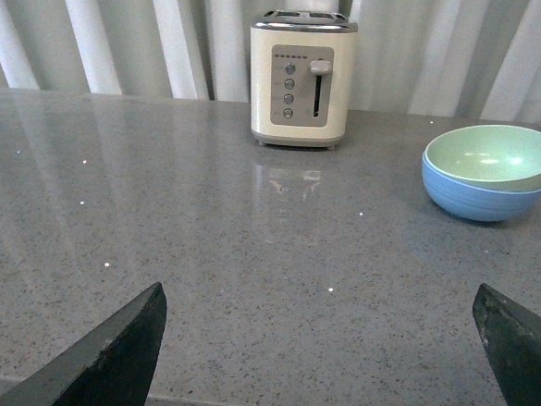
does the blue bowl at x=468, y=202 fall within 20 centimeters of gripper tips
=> no
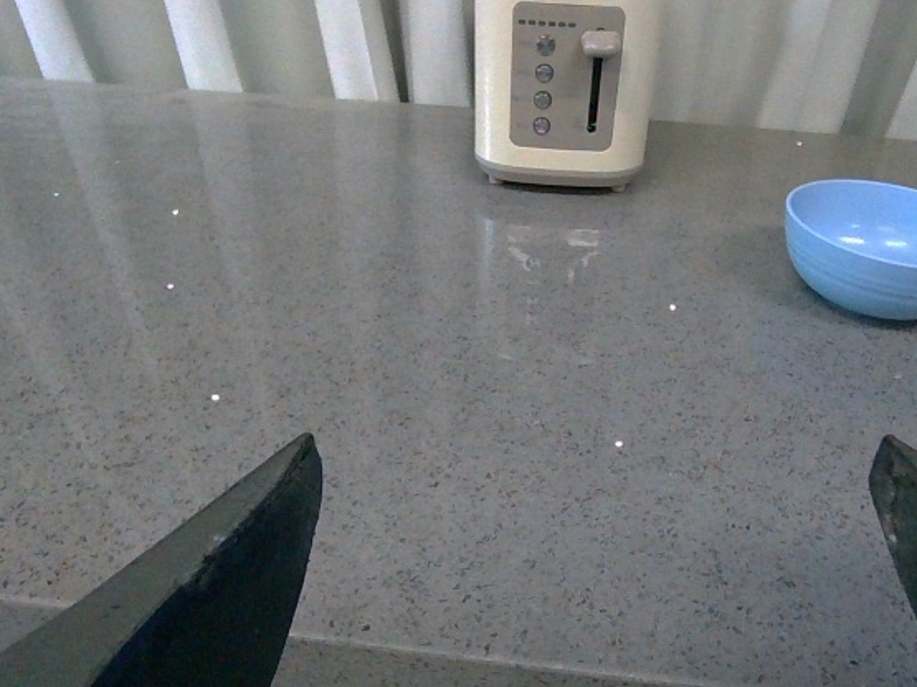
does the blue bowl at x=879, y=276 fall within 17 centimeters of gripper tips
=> no
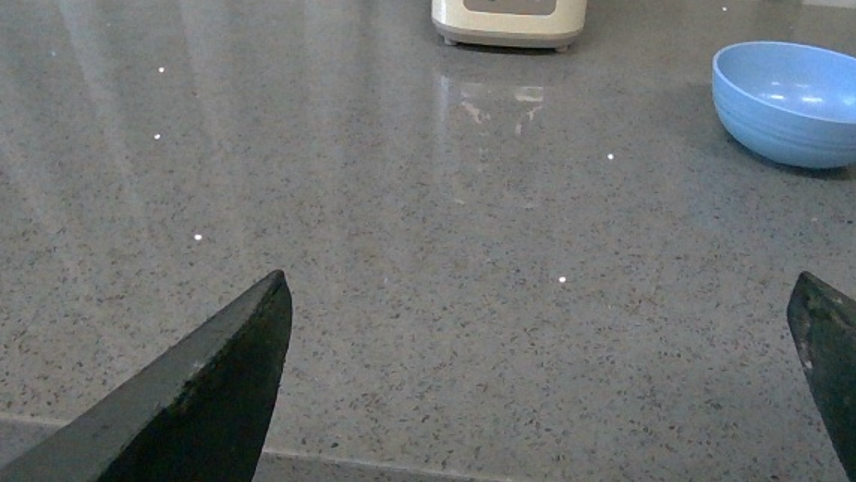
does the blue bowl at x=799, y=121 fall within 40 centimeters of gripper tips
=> yes
